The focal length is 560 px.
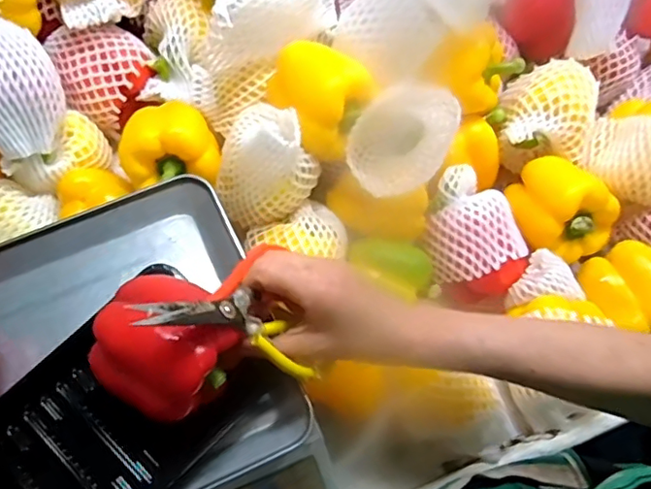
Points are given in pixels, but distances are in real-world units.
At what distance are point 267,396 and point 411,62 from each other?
0.315 metres

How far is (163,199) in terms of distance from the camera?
0.460 metres

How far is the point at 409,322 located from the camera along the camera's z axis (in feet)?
1.234

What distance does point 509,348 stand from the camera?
36.6 cm

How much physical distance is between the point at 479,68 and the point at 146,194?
321mm

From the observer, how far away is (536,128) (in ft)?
1.811

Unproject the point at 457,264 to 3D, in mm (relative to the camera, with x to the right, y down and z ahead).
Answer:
(120, 21, 521)

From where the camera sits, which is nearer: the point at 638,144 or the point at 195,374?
the point at 195,374

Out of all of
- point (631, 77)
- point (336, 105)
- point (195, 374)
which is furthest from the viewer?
point (631, 77)

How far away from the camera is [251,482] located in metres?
0.416

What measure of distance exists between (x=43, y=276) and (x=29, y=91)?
158 mm

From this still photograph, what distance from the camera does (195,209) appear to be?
456 mm

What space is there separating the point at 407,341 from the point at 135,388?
181 mm

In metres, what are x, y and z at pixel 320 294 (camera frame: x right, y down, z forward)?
(-0.004, 0.034, 0.361)

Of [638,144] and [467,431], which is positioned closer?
[467,431]

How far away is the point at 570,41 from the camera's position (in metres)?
0.599

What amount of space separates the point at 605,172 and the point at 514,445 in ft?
0.895

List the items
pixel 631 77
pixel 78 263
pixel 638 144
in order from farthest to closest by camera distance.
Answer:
1. pixel 631 77
2. pixel 638 144
3. pixel 78 263

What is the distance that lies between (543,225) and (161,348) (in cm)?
37.7

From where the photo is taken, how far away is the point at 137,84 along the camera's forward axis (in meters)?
0.561

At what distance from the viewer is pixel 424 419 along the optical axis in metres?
0.459

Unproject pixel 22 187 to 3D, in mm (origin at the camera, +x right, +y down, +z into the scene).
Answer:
(-284, -51, 520)

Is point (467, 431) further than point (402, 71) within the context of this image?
No
